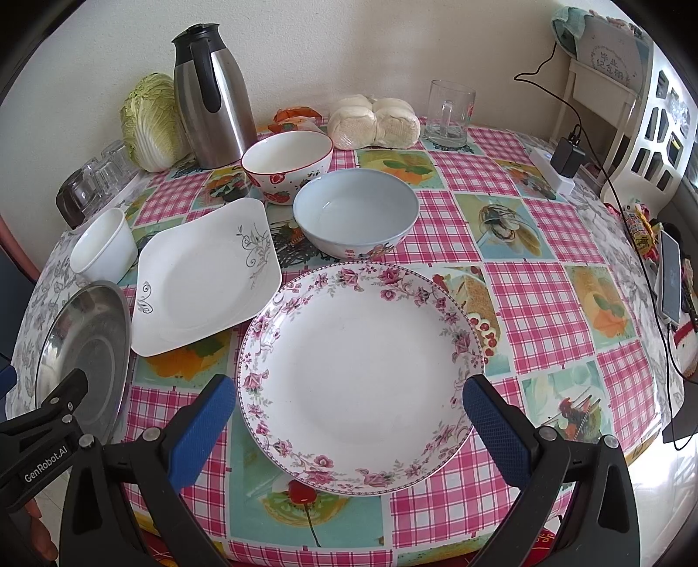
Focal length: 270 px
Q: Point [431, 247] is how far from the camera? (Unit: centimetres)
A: Somewhere near 27.0 centimetres.
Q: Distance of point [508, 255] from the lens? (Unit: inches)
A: I'd say 10.2 inches.
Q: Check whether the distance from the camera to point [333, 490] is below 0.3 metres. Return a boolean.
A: True
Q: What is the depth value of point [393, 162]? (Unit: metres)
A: That's 0.355 metres.
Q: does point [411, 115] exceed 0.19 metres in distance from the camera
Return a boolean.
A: True
